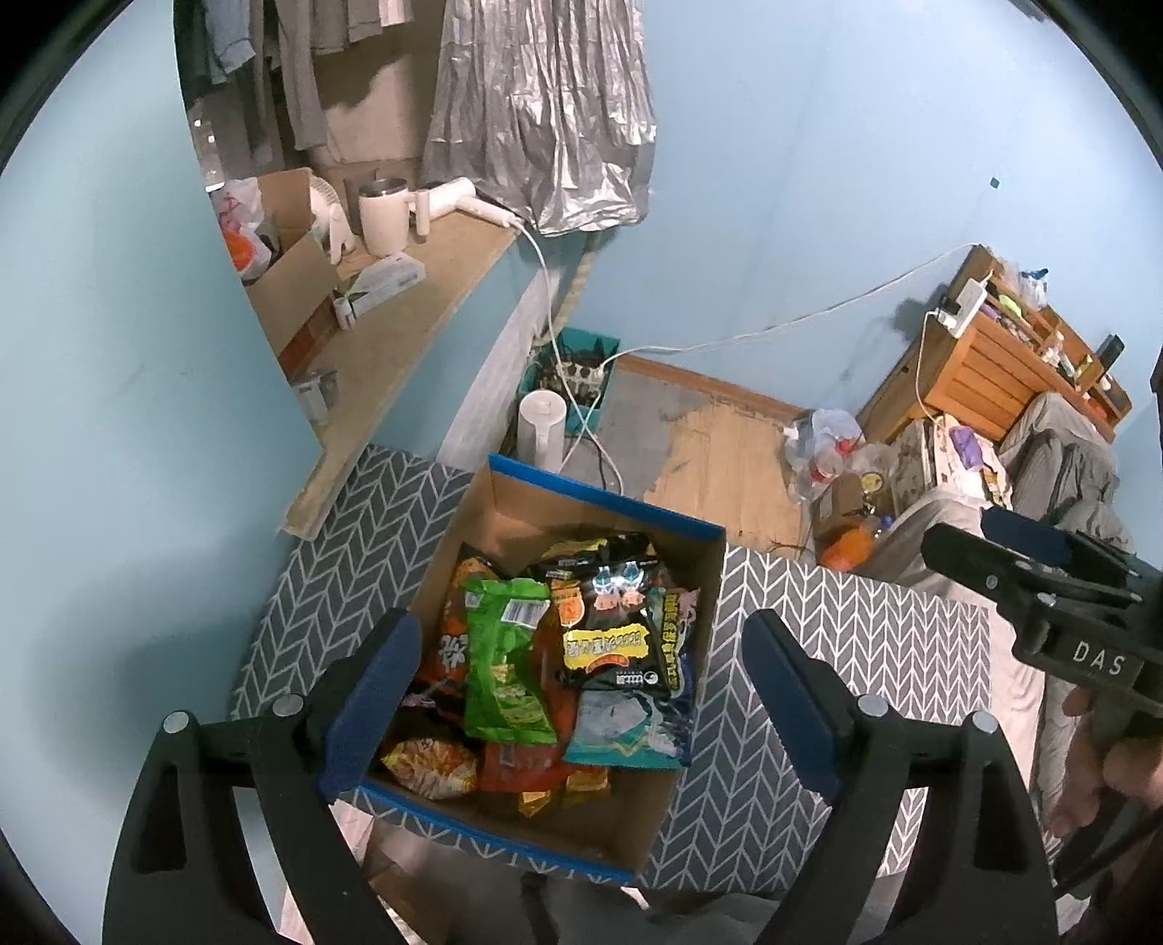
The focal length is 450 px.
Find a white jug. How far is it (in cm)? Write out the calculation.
Position in the image: (542, 429)
Edge pixels: (517, 428), (564, 432)
Size in the image = sqrt((564 - 517)^2 + (432 - 428)^2) = 47 px
Actual size: about 12.4 cm
Distance from the camera = focal length * actual size / size in the image = 450 * 12.4 / 47 = 118.7 cm
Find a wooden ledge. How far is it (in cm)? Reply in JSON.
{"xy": [408, 320], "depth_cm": 58.8}
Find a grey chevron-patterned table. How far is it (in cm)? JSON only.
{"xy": [858, 640], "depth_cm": 44.3}
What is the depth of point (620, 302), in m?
1.375
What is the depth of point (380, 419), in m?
0.513
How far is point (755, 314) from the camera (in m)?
1.262
